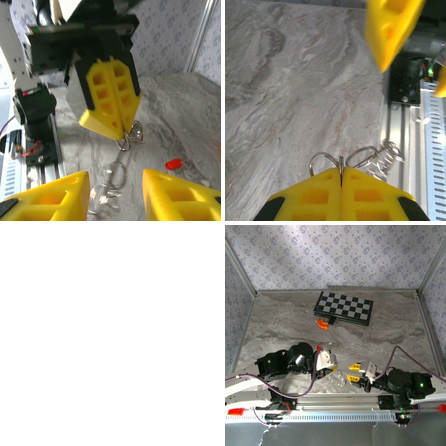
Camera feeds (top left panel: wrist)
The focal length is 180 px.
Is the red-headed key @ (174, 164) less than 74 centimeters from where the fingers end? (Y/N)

Y

